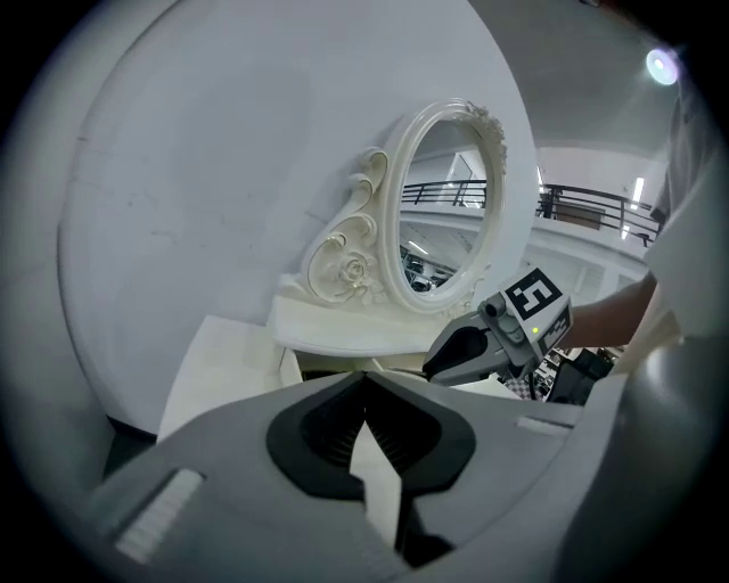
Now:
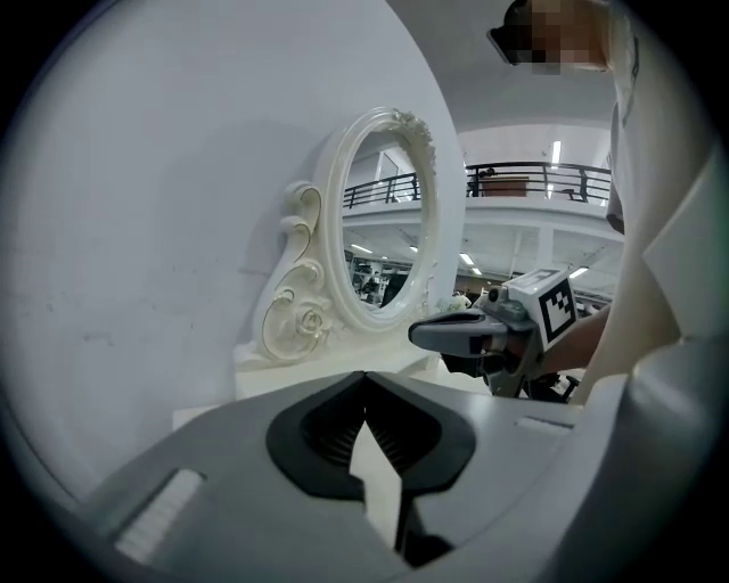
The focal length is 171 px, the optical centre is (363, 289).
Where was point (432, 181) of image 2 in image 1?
[500, 180]
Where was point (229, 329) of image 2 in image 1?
[280, 259]
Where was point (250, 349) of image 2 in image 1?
[294, 278]
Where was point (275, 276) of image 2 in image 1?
[332, 222]
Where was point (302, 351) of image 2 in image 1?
[339, 296]
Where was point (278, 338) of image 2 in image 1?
[321, 277]
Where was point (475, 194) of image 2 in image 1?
[547, 215]
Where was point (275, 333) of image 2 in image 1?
[319, 271]
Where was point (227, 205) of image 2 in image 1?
[306, 156]
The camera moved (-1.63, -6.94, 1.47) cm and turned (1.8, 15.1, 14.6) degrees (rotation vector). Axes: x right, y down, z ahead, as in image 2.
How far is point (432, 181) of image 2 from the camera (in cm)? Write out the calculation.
Match in image 1: (500, 180)
Lens distortion: too large to triangulate
Estimated depth: about 59.4 cm
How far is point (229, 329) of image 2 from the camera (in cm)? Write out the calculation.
Match in image 1: (280, 259)
Lens distortion: too large to triangulate
Estimated depth: about 26.0 cm
